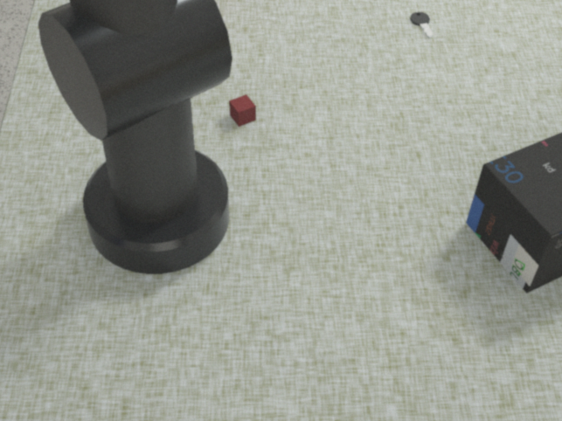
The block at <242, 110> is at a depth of 70 centimetres.
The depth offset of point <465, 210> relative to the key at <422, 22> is -15 centimetres.
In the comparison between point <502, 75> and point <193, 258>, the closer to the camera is point <193, 258>.
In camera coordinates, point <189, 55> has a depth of 50 centimetres.
